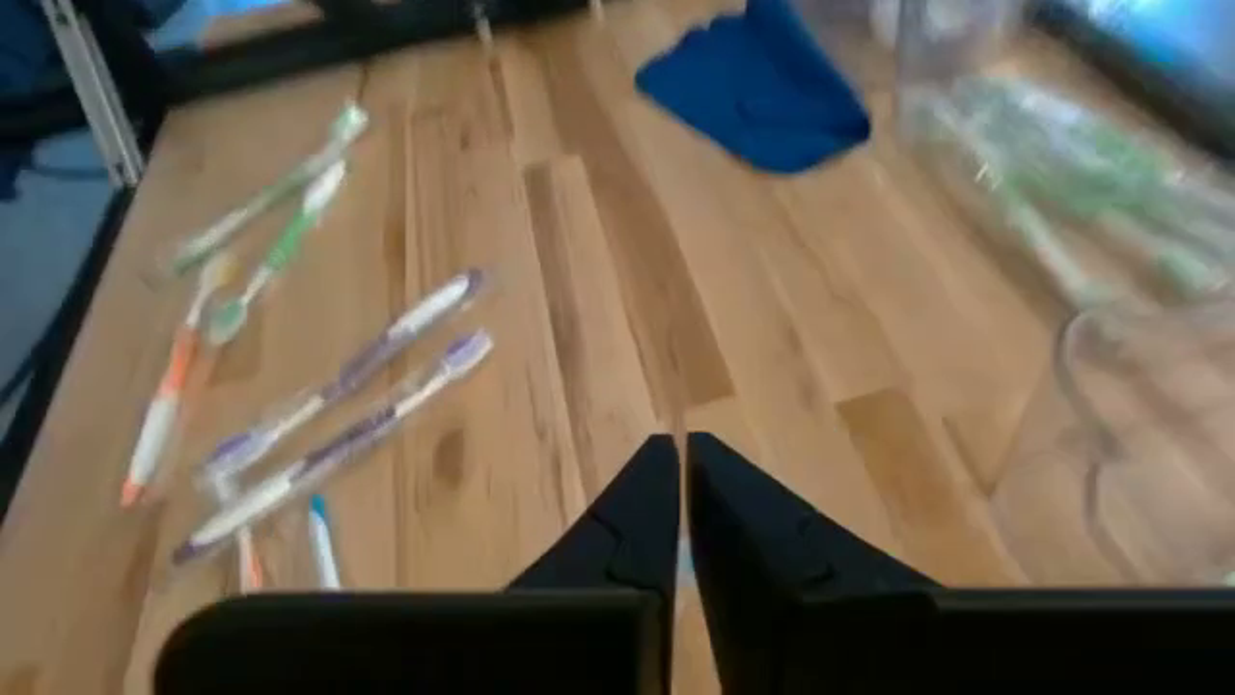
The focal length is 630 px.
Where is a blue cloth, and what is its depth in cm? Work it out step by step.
Location: (743, 80)
Edge pixels: (708, 136), (821, 53)
Size in the image = √((821 − 708)² + (136 − 53)²) = 140 px
Real size ≈ 10.7 cm
Depth = focal length × real size ÷ size in the image = 630 × 10.7 ÷ 140 = 48.1 cm
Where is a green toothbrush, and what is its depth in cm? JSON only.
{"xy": [228, 317], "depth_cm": 40.1}
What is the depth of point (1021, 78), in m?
0.435
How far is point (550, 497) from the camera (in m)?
0.303
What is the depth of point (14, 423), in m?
0.375
